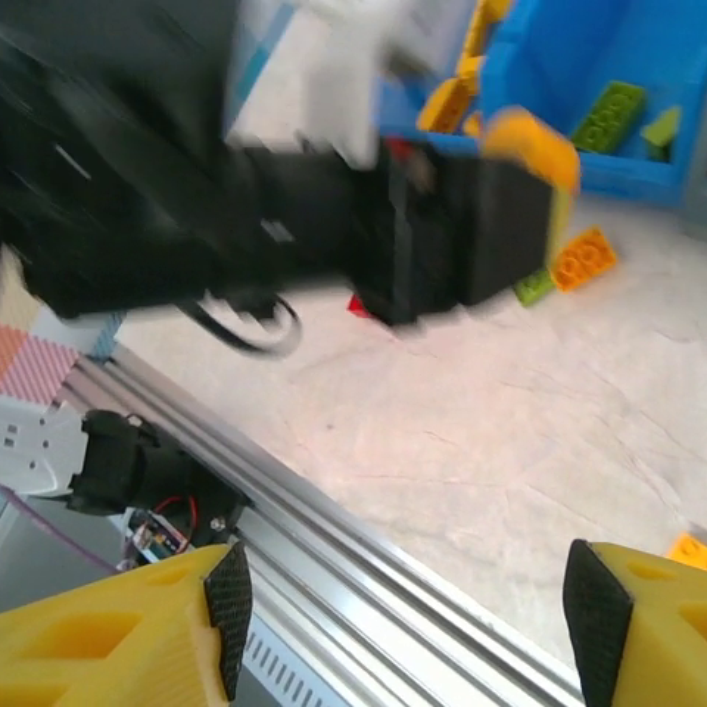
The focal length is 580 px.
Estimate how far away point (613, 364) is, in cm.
42.4
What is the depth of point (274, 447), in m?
0.567
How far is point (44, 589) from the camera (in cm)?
67.3
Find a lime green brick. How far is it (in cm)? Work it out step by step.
Position in the image: (604, 128)
Opposite edges: (594, 107), (629, 132)
Apparent size = sqrt((629 - 594)**2 + (132 - 107)**2) = 43 px
Actual size ~ 3.6 cm
Depth = focal length * actual size / apparent size = 580 * 3.6 / 43 = 48.6 cm
